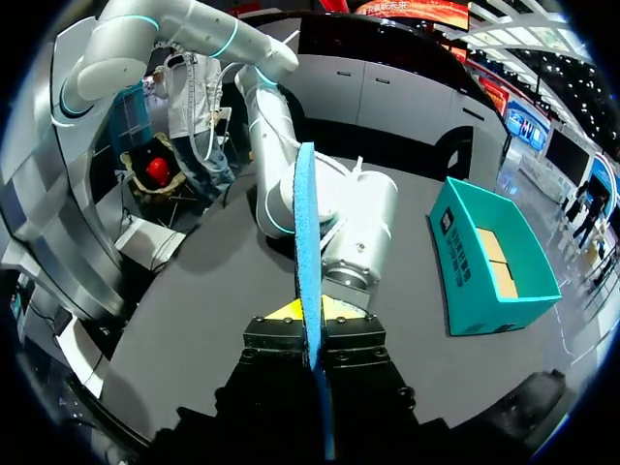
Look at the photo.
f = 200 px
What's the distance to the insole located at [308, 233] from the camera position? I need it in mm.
It's 88 millimetres away.
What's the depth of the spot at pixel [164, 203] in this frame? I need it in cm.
About 155.0 centimetres from the camera.
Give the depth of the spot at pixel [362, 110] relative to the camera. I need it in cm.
About 206.0 centimetres.
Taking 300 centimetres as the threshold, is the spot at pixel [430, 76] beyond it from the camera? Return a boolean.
false
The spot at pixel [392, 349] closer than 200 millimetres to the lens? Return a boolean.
false
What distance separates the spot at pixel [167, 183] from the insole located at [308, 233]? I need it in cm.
It comes to 199.8 centimetres.
